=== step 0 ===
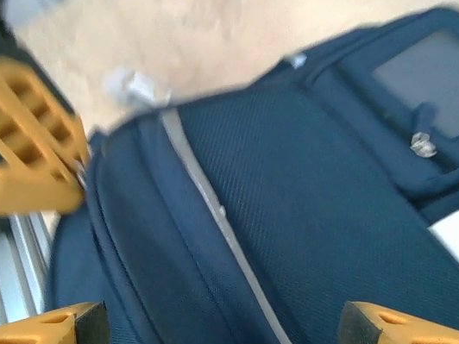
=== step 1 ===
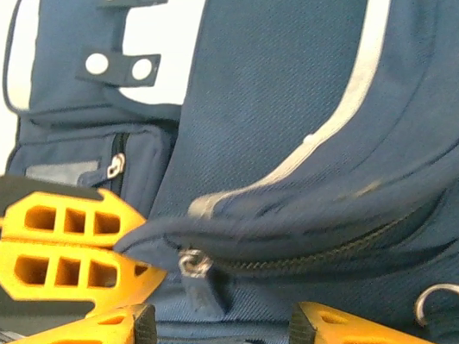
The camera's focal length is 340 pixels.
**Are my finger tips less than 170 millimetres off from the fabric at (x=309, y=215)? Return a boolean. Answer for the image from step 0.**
true

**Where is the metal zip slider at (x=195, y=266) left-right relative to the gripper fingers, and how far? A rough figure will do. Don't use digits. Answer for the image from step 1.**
nine millimetres to the left

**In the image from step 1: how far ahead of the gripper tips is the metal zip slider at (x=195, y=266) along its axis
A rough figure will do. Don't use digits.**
seventeen millimetres

